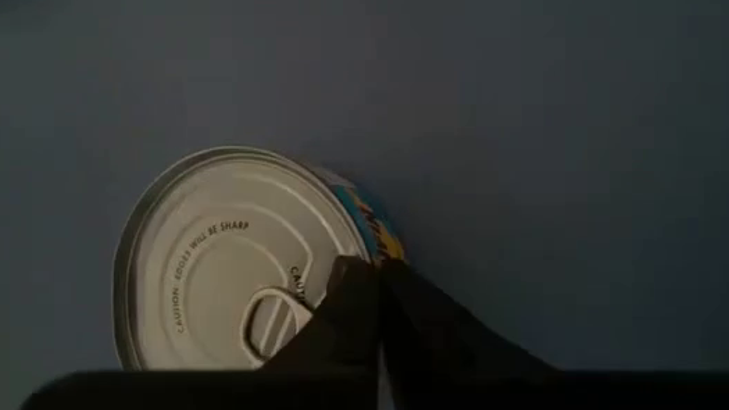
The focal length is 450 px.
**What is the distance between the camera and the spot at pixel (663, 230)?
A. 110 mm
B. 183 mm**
A. 110 mm

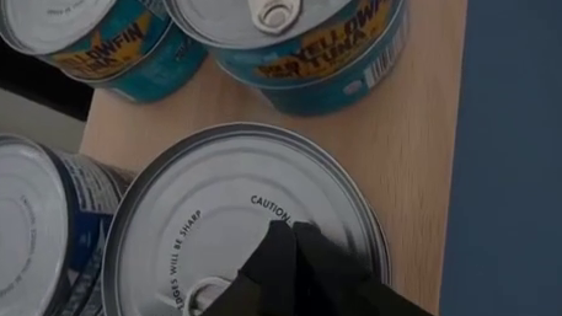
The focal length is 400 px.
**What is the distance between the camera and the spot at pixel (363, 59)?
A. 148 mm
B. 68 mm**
A. 148 mm

